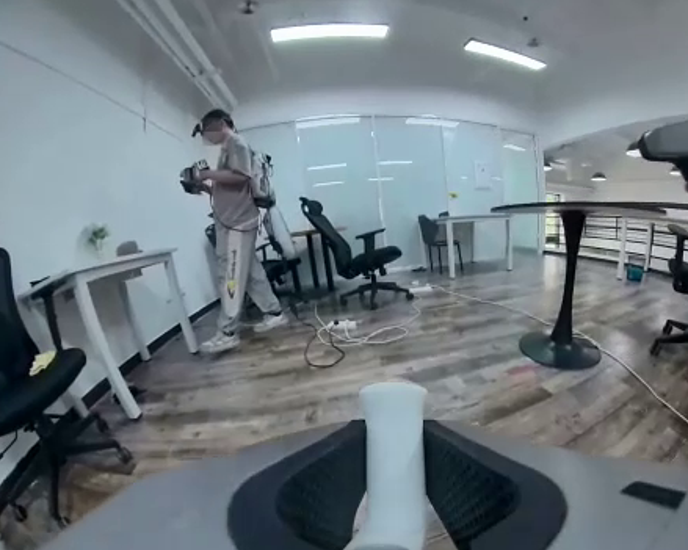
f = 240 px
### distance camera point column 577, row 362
approximately 0.70 m

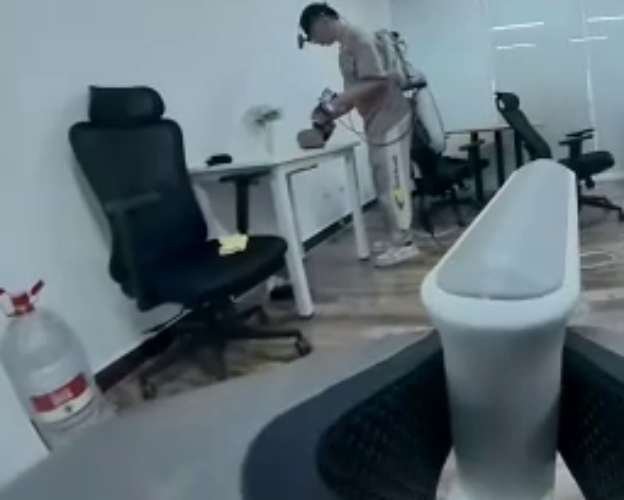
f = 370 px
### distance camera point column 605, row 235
approximately 1.75 m

